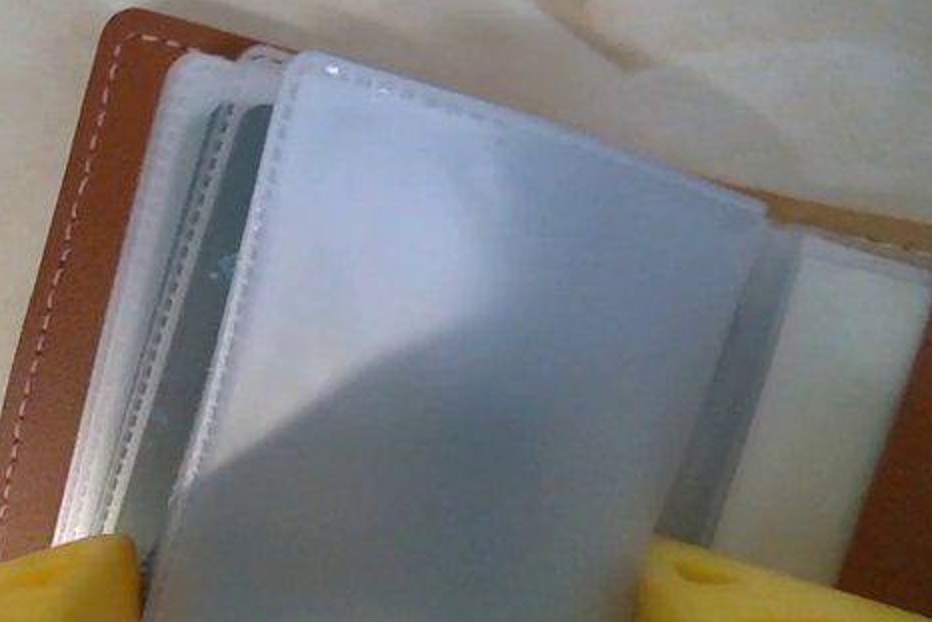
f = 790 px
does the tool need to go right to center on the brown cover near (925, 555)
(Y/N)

Y

